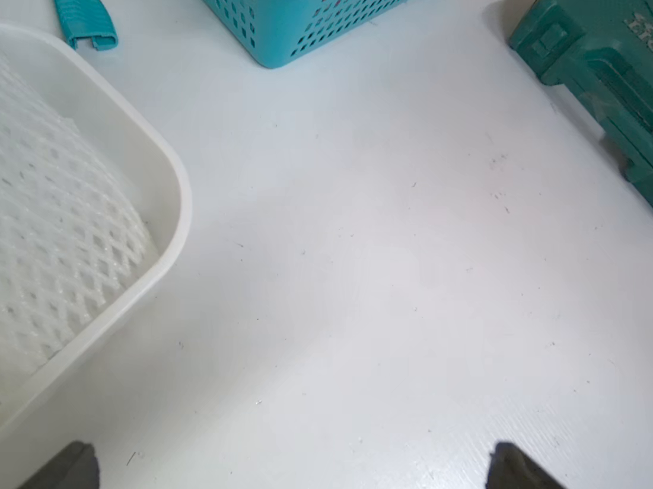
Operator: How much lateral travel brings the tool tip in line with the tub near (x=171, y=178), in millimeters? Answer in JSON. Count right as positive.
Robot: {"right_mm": -59}
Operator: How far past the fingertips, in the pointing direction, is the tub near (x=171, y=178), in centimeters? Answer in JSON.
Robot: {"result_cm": 12.3}
